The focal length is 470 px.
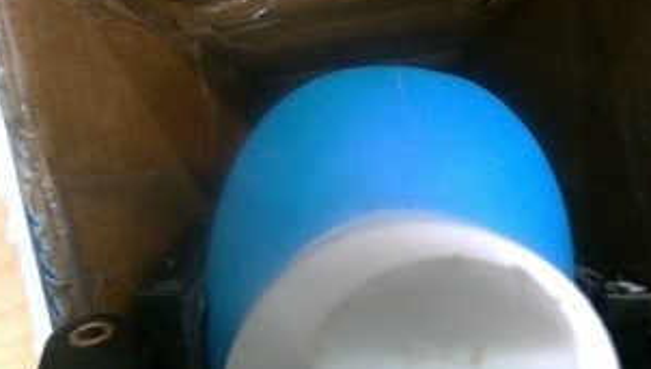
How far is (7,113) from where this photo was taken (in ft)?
0.200

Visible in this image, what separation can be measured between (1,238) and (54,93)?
0.771 feet

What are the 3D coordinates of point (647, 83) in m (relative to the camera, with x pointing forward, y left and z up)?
(0.085, -0.058, 0.018)

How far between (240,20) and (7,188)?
0.195 metres

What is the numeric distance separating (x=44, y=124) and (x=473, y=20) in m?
0.132

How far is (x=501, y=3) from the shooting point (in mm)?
132

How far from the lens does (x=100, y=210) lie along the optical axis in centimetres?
7.3

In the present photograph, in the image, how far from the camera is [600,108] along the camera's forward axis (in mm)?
99

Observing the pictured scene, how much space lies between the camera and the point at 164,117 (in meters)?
0.096

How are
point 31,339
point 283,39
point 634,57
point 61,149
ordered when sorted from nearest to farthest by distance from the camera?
point 61,149 < point 634,57 < point 283,39 < point 31,339

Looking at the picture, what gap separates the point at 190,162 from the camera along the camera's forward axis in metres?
0.101

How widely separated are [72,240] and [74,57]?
0.094ft

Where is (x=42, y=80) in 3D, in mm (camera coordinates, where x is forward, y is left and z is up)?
(64, 39, 14)

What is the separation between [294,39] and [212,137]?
0.045 metres

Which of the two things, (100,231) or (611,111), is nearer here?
(100,231)

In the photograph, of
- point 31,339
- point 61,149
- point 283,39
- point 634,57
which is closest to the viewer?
point 61,149

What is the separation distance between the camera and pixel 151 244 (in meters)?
0.079

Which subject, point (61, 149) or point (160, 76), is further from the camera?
point (160, 76)

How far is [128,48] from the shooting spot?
3.56 inches

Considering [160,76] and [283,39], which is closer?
[160,76]

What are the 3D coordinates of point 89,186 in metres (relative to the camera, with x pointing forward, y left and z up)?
(0.071, 0.036, 0.000)

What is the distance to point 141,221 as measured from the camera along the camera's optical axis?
0.252ft

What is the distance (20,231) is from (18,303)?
41 millimetres
